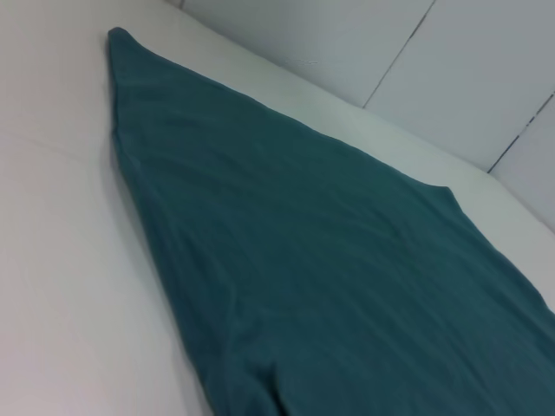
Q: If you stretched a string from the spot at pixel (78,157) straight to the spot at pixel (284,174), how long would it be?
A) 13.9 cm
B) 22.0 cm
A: B
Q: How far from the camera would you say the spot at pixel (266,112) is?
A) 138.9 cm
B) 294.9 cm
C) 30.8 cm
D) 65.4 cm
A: D
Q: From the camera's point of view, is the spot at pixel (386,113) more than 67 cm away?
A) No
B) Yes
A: B
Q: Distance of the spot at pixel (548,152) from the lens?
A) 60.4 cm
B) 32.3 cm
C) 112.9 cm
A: C
